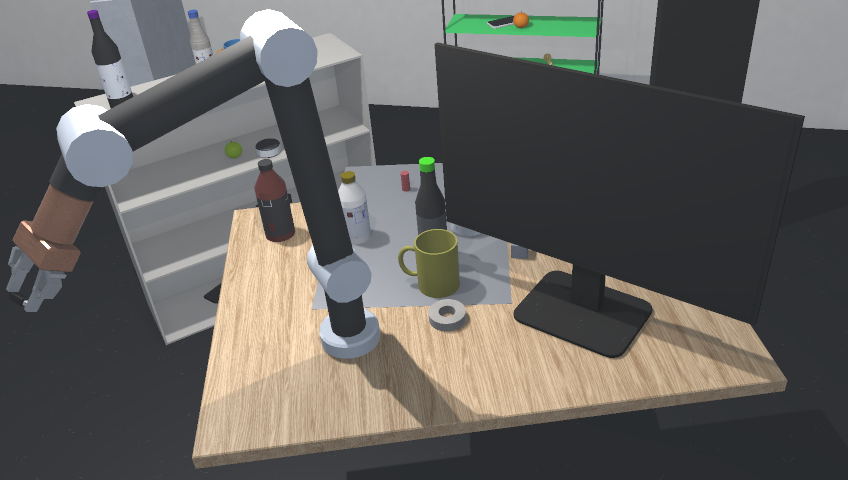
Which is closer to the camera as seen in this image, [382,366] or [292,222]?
[382,366]

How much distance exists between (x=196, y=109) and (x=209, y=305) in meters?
2.010

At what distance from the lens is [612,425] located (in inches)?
93.46

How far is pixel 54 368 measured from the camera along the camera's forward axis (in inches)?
108.71

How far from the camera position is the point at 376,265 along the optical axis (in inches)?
64.41

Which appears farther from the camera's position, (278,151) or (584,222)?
(278,151)

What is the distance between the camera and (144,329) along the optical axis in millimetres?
2897

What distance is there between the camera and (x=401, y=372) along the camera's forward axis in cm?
137.9

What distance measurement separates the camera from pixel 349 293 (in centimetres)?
134.0

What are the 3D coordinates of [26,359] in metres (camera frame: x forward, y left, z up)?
(2.810, 1.428, -0.429)

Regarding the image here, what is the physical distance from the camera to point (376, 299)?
1.546 meters

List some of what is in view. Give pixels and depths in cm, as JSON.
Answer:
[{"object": "mug", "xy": [435, 267], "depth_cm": 149.1}, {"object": "bottle", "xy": [273, 203], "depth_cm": 167.3}]

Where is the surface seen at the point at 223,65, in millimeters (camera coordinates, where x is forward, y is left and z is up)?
(1066, 273, 238)

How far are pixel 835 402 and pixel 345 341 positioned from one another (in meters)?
1.732

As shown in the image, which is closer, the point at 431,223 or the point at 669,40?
the point at 431,223

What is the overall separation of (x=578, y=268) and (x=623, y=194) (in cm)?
20.4

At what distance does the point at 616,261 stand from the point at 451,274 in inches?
12.77

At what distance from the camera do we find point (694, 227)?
1.222m
